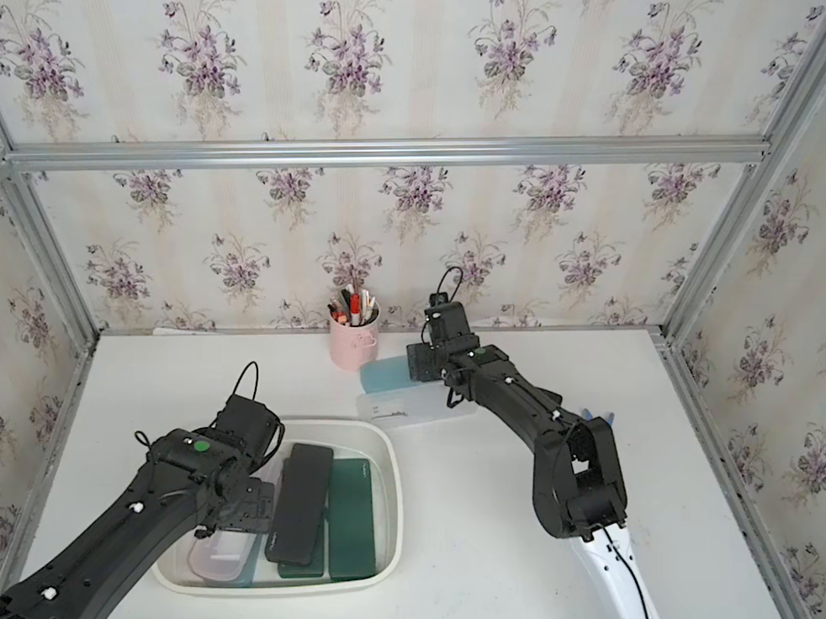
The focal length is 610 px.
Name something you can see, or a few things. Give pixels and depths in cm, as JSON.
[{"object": "white plastic storage box", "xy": [336, 484], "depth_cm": 99.3}, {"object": "clear frosted pencil case", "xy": [217, 558], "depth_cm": 87.0}, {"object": "black pencil case", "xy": [300, 495], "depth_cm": 96.1}, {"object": "pink pen cup", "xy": [352, 346], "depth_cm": 111.6}]
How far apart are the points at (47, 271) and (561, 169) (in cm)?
91.8
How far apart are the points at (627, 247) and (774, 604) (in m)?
0.64
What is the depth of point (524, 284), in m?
1.21
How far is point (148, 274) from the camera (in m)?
1.17
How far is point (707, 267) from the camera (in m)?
1.14
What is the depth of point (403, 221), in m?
1.10
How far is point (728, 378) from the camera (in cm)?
111.9
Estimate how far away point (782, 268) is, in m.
0.98
